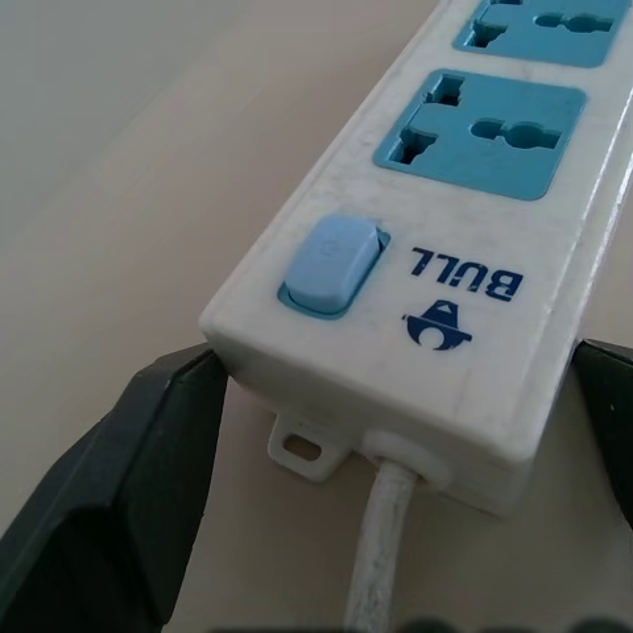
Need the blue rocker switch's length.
1.8cm

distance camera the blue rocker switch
8.2cm

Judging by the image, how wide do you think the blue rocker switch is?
1.2cm

